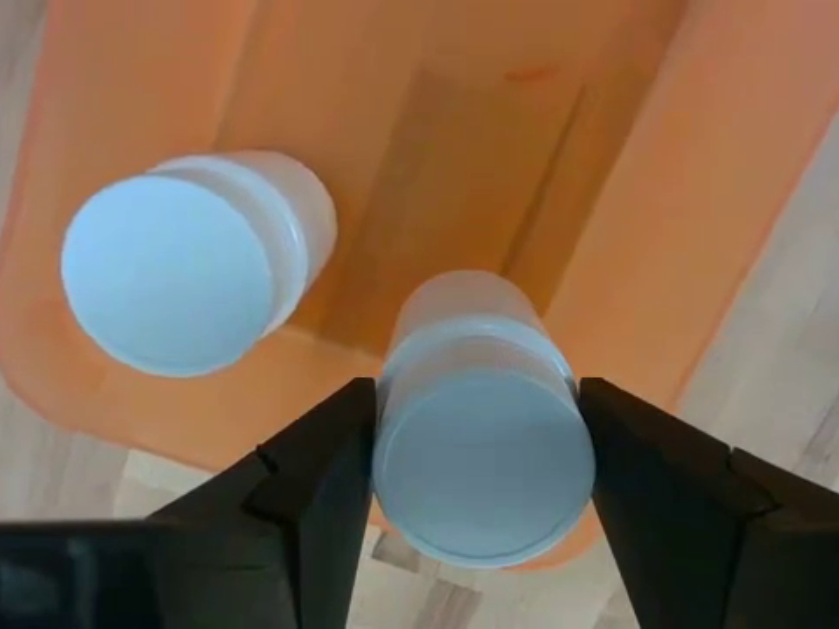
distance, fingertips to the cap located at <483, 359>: 1.6 centimeters
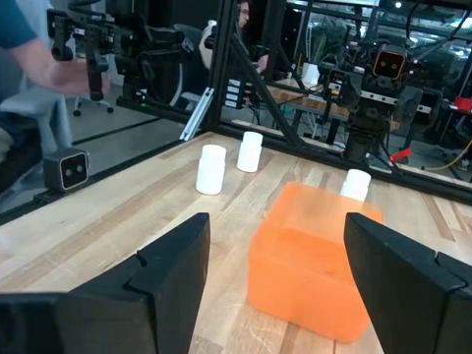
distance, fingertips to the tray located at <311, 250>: 32.2 centimeters
